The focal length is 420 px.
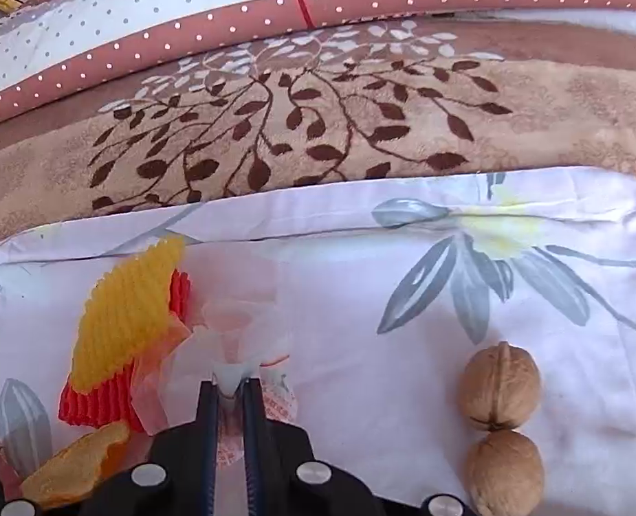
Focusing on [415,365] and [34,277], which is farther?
[34,277]

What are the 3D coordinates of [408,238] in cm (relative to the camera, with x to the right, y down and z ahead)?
(4.8, -1.1, 22.1)

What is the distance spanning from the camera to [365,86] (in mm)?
331

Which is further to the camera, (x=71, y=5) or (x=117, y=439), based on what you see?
(x=71, y=5)

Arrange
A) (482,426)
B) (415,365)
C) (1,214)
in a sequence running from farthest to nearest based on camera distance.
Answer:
1. (1,214)
2. (415,365)
3. (482,426)

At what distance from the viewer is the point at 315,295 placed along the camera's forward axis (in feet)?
0.70

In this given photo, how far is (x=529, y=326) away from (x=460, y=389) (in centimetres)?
5.1

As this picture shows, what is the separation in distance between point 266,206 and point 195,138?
0.11m

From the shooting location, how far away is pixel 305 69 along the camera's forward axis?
35.6cm

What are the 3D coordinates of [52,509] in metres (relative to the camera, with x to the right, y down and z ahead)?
(-0.047, 0.047, 0.057)

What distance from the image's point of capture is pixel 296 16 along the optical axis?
1.297 ft

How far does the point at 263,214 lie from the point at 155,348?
12.6 cm

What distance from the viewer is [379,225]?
0.24 metres

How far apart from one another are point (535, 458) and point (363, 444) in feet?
0.24

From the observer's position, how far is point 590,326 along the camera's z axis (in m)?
0.18

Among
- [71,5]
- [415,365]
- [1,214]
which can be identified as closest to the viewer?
[415,365]

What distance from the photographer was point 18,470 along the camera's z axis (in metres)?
0.16

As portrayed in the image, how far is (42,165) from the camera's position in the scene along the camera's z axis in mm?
342

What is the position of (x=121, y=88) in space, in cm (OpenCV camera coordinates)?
(-21.3, -19.8, 41.5)

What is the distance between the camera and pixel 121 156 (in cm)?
32.5

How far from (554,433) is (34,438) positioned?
0.26 metres

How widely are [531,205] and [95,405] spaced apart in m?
0.26
